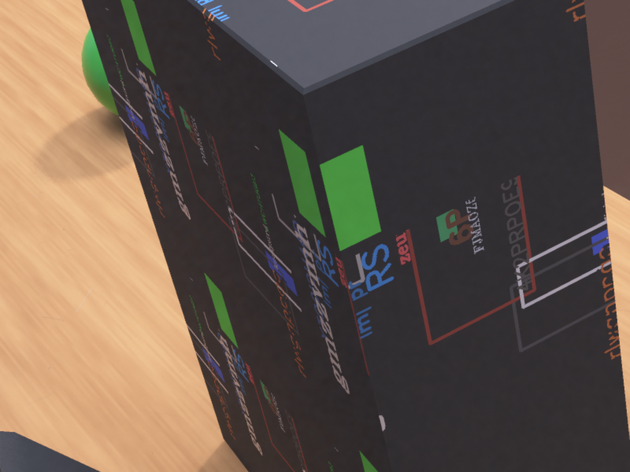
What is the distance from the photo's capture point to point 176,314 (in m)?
0.58

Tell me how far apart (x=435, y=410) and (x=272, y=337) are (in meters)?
0.07

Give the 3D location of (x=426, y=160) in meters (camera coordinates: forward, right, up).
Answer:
(0.301, 0.022, 0.015)

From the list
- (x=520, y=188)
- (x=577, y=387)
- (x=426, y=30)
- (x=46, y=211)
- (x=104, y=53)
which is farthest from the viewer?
(x=46, y=211)

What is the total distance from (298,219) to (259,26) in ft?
0.14

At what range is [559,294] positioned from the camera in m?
0.34

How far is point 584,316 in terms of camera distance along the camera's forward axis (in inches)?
13.56

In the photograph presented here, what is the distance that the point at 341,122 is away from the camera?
0.941 ft

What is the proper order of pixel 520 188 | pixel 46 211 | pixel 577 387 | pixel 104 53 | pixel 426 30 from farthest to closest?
pixel 46 211, pixel 104 53, pixel 577 387, pixel 520 188, pixel 426 30

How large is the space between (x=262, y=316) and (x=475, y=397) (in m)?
0.07

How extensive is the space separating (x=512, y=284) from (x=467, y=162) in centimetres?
3.6

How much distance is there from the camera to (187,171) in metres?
0.39

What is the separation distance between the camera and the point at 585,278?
339 millimetres

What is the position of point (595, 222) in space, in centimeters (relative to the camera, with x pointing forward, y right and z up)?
(33.2, 6.2, 0.3)

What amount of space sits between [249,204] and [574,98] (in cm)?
8.2

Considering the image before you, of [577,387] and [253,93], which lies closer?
[253,93]

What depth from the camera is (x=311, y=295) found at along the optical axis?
0.34 m

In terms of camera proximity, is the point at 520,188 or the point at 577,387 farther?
the point at 577,387

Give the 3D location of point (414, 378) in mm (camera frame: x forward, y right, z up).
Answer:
(328, 22, -31)

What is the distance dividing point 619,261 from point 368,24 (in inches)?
11.03

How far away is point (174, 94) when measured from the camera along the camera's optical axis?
0.37 meters

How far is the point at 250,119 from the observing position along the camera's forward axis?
0.32 meters
